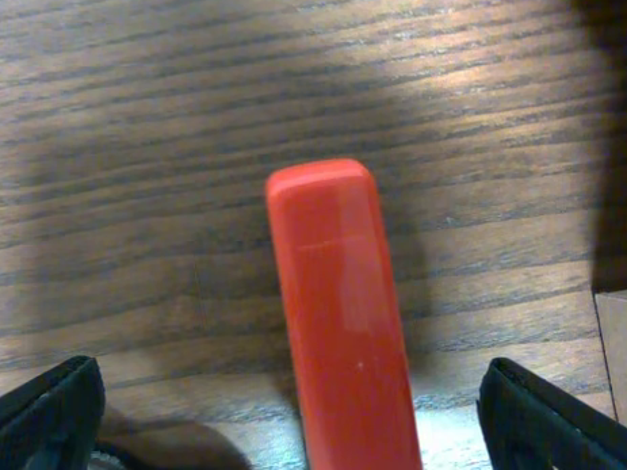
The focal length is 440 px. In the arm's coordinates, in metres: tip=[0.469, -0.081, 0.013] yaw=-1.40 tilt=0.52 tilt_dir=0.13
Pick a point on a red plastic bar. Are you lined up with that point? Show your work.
Red plastic bar: pixel (340, 308)
Spot straight below the gripper: (284, 382)
Offset right in the picture ≈ 0.009 m
Offset up in the picture ≈ 0.019 m
Picture right, in the arm's axes = (cos(yaw), sin(yaw)) = (cos(-1.40), sin(-1.40)) = (0.170, -0.985)
Picture up, in the arm's axes = (-sin(yaw), cos(yaw)) = (0.985, 0.170)
Move = offset right × picture right + offset up × picture up = 0.009 × (0.170, -0.985) + 0.019 × (0.985, 0.170) = (0.020, -0.006) m
Goal = tip + move = (0.469, -0.081) + (0.020, -0.006) = (0.489, -0.087) m
Distance to move = √(0.020² + (-0.006)²) = 0.021 m
Lined up (within 0.02 m)? 0.021 ≥ 0.02, so no
